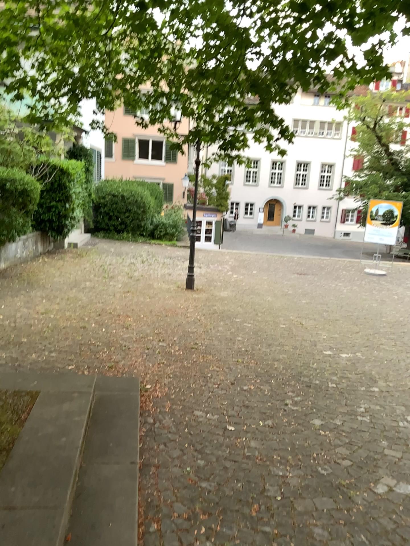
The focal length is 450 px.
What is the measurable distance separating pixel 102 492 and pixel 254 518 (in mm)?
805

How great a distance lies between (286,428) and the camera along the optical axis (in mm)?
3424

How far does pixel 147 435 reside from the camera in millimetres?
3197

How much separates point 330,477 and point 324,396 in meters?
1.32

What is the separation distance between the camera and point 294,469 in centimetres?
288

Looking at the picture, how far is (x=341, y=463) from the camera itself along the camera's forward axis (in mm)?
2988

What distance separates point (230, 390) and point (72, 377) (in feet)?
4.71

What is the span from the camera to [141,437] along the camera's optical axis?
316 centimetres

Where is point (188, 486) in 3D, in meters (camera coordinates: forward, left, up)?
(2.63, 0.10, -1.24)

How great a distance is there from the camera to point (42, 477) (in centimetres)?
220

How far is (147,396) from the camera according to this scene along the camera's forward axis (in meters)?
3.81

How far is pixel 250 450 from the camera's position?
3.08m

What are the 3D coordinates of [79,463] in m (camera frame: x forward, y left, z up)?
(2.44, 0.68, -1.03)

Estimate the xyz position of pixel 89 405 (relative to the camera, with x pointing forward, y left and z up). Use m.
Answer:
(3.04, 0.78, -0.90)

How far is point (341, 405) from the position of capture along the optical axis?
12.9 ft
